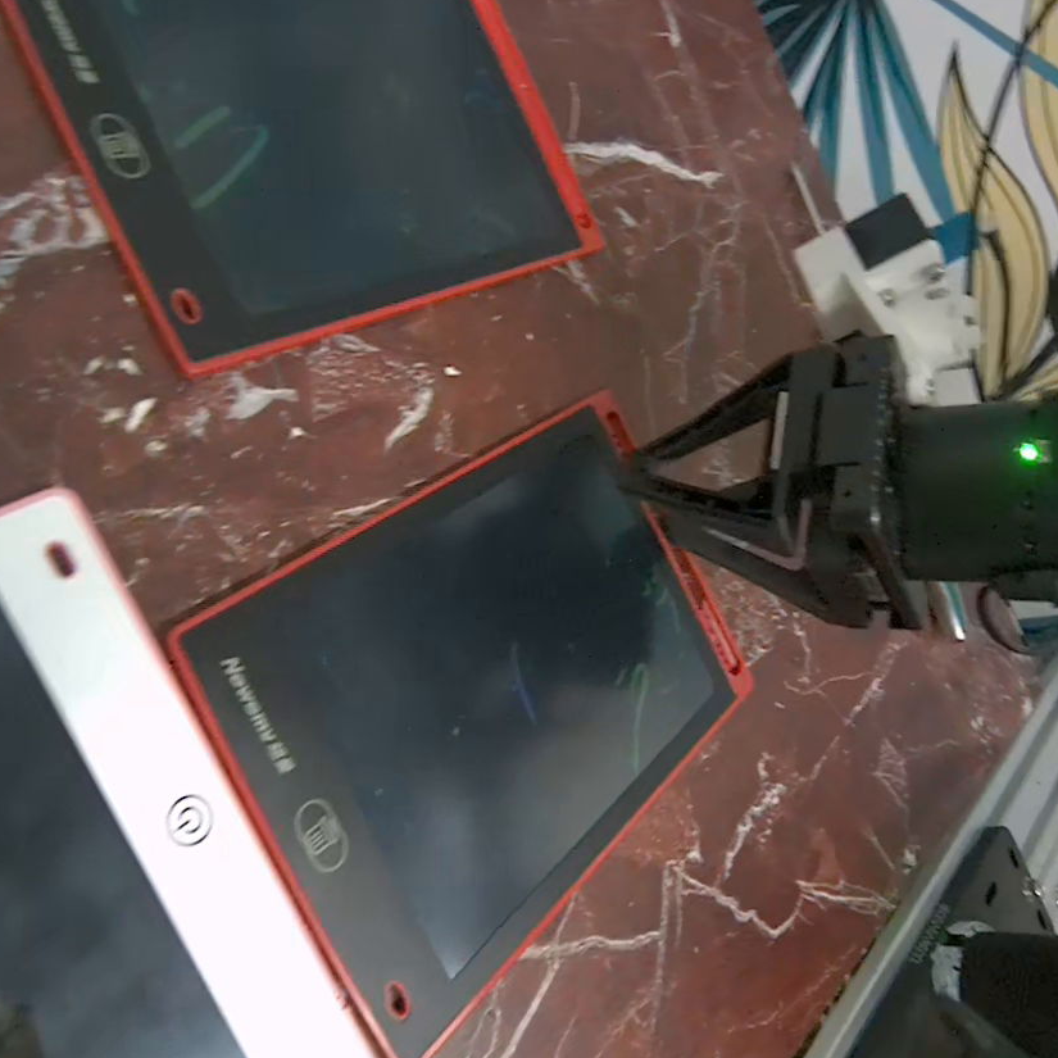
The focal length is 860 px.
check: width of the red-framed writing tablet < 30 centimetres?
yes

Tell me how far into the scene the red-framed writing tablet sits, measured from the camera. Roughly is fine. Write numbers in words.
thirty-one centimetres

